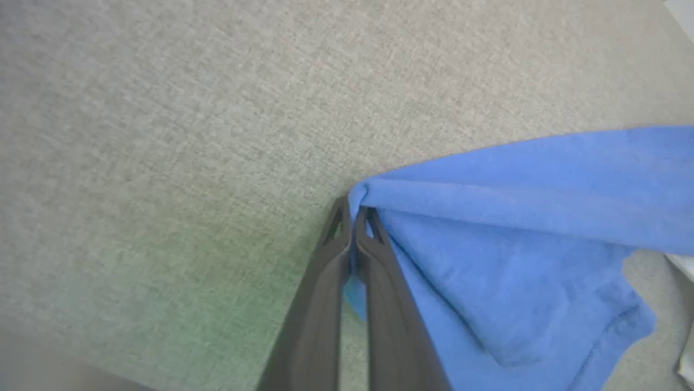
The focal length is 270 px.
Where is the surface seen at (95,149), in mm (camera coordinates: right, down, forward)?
(-85, -12, 85)

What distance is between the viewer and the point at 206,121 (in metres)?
0.093

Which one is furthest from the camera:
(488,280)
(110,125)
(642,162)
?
(642,162)

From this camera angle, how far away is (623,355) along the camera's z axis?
14.4 centimetres

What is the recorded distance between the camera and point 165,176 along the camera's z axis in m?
0.090

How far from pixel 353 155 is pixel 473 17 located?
0.304 ft

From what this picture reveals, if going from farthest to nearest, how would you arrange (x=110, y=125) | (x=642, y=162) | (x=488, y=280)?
1. (x=642, y=162)
2. (x=488, y=280)
3. (x=110, y=125)

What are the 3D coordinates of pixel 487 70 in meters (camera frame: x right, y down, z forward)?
(0.066, -0.055, 0.125)

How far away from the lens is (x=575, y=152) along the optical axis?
0.134m

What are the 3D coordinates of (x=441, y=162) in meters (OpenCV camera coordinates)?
(0.040, -0.010, 0.115)

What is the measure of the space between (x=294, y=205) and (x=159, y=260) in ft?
0.164

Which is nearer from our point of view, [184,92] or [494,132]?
[184,92]

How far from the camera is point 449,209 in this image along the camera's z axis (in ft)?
0.337

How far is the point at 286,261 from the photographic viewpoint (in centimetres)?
9.9

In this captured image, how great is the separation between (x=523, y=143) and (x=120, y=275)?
6.88 inches

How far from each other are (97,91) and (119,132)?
16 millimetres

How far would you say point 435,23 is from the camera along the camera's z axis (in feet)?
0.392

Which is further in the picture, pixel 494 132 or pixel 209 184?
pixel 494 132

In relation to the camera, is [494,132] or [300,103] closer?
[300,103]

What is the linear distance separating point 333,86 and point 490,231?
3.59 inches

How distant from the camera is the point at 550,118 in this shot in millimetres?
133

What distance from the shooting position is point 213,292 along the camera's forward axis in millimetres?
94

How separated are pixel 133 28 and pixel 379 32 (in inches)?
3.63
